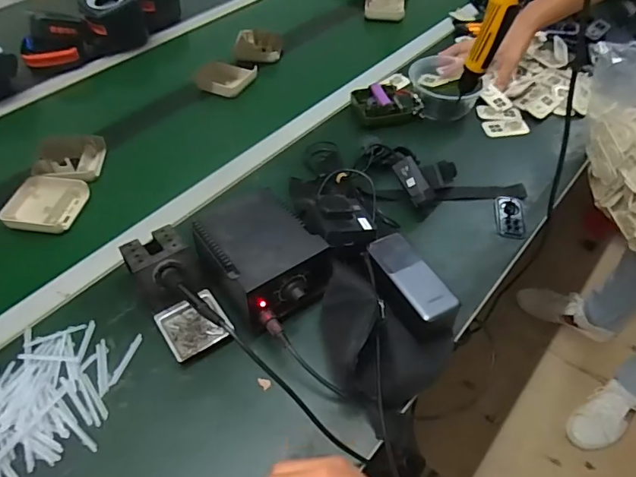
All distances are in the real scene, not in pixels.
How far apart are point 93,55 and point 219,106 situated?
1.175ft

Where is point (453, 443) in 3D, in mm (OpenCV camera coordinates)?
(336, 509, 1175)

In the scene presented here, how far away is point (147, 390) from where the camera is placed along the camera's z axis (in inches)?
20.45

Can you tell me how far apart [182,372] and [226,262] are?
134 millimetres

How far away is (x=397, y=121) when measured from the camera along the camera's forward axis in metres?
0.842

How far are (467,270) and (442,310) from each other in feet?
0.386

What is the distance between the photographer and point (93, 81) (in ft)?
3.490

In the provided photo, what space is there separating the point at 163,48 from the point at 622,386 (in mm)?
1425

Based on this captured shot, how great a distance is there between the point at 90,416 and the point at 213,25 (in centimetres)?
101.2

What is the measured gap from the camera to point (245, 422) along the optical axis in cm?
50.1

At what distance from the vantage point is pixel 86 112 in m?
1.075

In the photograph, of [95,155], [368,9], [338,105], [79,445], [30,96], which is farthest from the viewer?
[368,9]

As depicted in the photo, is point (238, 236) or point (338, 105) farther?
point (338, 105)

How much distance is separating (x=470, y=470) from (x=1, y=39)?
1422 millimetres

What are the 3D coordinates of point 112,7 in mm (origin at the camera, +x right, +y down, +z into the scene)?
(-443, -498, 1022)

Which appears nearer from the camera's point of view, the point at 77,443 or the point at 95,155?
the point at 77,443

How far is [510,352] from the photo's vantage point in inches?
52.09

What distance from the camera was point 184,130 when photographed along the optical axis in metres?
0.870

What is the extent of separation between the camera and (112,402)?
0.512m

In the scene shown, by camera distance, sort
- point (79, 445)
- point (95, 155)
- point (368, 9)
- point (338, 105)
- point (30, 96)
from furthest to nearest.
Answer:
point (368, 9), point (30, 96), point (338, 105), point (95, 155), point (79, 445)

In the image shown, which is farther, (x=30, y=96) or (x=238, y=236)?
(x=30, y=96)

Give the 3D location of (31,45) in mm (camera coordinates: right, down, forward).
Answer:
(-610, -410, 1006)

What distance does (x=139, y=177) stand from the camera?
807 millimetres
